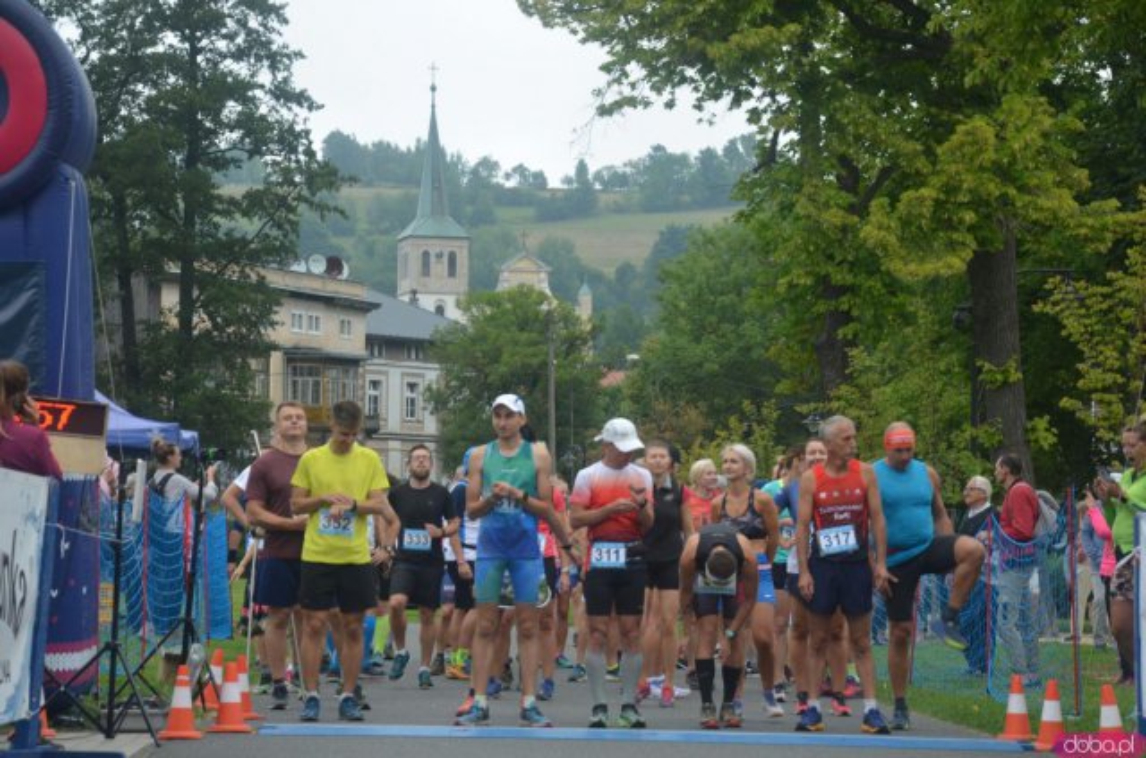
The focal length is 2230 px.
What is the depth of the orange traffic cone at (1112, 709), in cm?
1170.3
